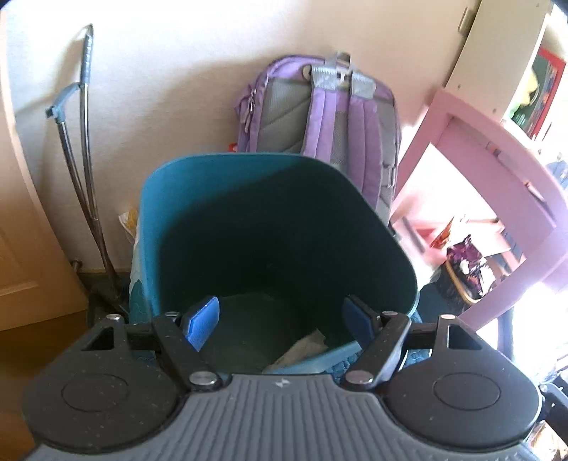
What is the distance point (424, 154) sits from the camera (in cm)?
59.7

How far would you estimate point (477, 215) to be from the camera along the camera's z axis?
1112mm

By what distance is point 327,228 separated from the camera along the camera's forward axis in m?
0.326

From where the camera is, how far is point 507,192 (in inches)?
15.52

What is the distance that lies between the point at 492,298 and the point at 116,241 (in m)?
0.942

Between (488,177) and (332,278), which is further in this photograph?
(488,177)

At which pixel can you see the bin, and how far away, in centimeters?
(227, 198), 31.7 centimeters

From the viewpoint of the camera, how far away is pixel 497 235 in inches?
46.32

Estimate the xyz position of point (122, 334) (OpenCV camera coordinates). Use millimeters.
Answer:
(-54, 33, 74)

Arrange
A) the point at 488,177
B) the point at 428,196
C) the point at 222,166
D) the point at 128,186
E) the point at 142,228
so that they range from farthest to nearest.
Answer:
the point at 428,196 > the point at 128,186 > the point at 488,177 > the point at 222,166 > the point at 142,228

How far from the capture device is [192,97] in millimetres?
438

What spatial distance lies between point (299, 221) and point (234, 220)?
3.38 inches

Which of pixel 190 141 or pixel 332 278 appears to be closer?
pixel 332 278

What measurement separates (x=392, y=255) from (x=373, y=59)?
462mm

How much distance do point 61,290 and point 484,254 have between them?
1.695 meters

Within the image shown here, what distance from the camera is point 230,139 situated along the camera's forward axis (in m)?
0.534

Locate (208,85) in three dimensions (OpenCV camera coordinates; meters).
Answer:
(-0.136, -0.284, 0.431)

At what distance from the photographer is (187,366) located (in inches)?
2.51
